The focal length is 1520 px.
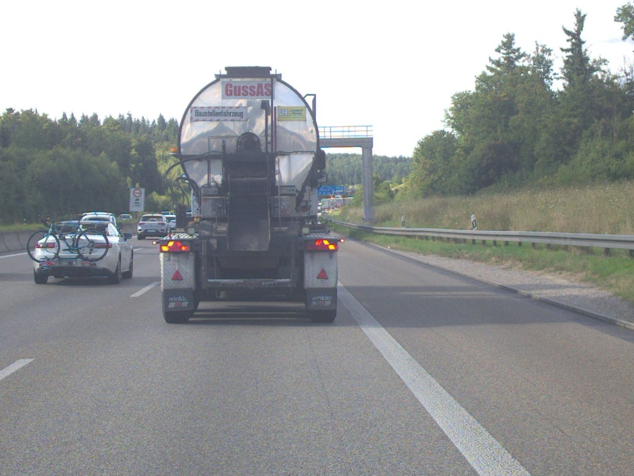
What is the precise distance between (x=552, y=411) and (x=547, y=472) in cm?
294

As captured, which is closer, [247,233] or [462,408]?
[462,408]

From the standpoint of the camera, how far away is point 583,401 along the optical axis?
41.3 feet

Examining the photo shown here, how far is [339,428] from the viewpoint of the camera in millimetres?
10931

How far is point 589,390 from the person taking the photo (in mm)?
13369

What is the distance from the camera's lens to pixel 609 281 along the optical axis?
31320mm

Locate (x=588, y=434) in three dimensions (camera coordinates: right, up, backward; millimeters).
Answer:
(1896, -1365, -10698)

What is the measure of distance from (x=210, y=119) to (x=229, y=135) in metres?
0.37

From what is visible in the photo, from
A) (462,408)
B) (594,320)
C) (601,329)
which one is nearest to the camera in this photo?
(462,408)

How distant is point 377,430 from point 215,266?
45.0 ft

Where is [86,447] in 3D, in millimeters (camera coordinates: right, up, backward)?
(-1509, -1364, -9960)

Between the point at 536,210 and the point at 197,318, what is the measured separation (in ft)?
133

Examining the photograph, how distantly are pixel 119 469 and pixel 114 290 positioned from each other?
20970 millimetres

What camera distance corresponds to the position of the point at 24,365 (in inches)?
603

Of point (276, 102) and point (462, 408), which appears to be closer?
point (462, 408)

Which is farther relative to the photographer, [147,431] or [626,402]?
[626,402]

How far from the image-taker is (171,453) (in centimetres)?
972

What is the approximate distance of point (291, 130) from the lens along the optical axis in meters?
21.1

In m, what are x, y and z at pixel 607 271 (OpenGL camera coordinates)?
(6.17, -0.72, -32.60)

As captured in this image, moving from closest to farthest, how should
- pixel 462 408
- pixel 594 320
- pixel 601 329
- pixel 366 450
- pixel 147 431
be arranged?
pixel 366 450
pixel 147 431
pixel 462 408
pixel 601 329
pixel 594 320

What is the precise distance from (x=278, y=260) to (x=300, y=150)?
1601 millimetres

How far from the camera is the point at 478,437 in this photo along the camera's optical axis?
10.6 m

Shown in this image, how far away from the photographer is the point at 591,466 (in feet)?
30.6
